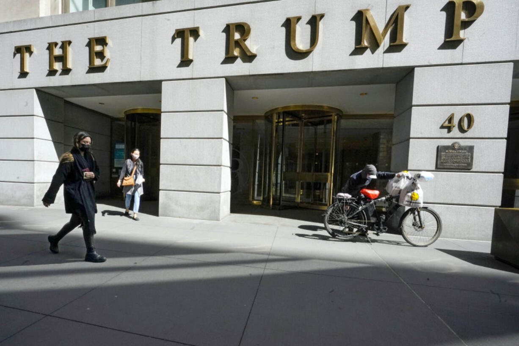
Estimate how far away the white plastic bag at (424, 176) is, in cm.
400.0
